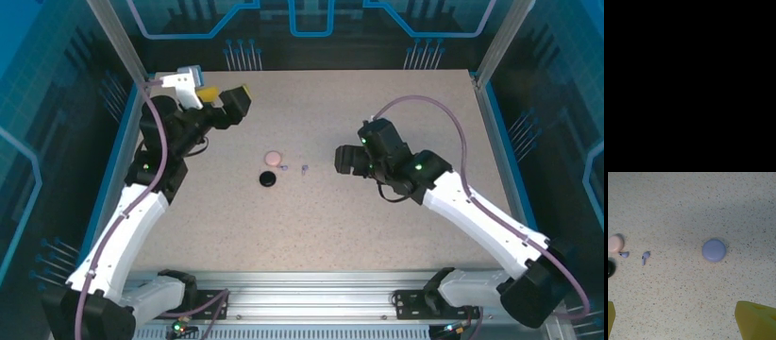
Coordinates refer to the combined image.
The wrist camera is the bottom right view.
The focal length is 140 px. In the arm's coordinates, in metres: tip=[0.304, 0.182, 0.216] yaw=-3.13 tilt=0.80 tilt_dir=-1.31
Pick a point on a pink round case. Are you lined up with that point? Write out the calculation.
Pink round case: pixel (614, 243)
Spot straight below the gripper: (699, 302)
Gap right in the image ≈ -0.207 m
Gap up in the image ≈ 0.147 m
Image right, in the arm's axes = (cos(yaw), sin(yaw)) = (cos(-3.13), sin(-3.13)) = (-1.000, -0.012)
Image up, in the arm's axes = (-sin(yaw), cos(yaw)) = (0.012, -1.000)
Move = gap right × image right + gap up × image up = -0.207 × (-1.000, -0.012) + 0.147 × (0.012, -1.000) = (0.209, -0.145) m
Goal = tip + move = (0.304, 0.182) + (0.209, -0.145) = (0.513, 0.037) m
Length of the move = √(0.209² + (-0.145)²) = 0.254 m
Lined up (within 0.02 m)? 0.254 ≥ 0.02, so no
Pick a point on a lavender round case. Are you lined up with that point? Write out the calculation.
Lavender round case: pixel (714, 250)
Spot straight below the gripper: (699, 302)
Gap right in the image ≈ 0.038 m
Gap up in the image ≈ 0.103 m
Image right, in the arm's axes = (cos(yaw), sin(yaw)) = (cos(-3.13), sin(-3.13)) = (-1.000, -0.012)
Image up, in the arm's axes = (-sin(yaw), cos(yaw)) = (0.012, -1.000)
Move = gap right × image right + gap up × image up = 0.038 × (-1.000, -0.012) + 0.103 × (0.012, -1.000) = (-0.037, -0.103) m
Goal = tip + move = (0.304, 0.182) + (-0.037, -0.103) = (0.267, 0.079) m
Length of the move = √((-0.037)² + (-0.103)²) = 0.109 m
Lined up (within 0.02 m)? 0.109 ≥ 0.02, so no
